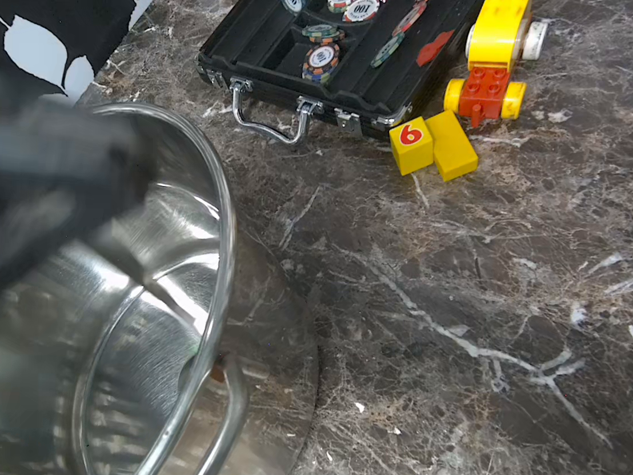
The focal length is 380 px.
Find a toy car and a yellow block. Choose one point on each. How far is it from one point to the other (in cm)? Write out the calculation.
Toy car: pixel (496, 53), depth: about 30.2 cm
Yellow block: pixel (410, 142), depth: about 32.9 cm
Offset in the image plane: about 8.1 cm
Depth offset = 32.9 - 30.2 = 2.7 cm
Distance = sqrt(offset in the image plane^2 + depth offset^2) = sqrt(8.1^2 + 2.7^2) = 8.5 cm
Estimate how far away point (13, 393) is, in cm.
29.8
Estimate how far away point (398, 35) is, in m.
0.379
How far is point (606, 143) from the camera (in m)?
0.300
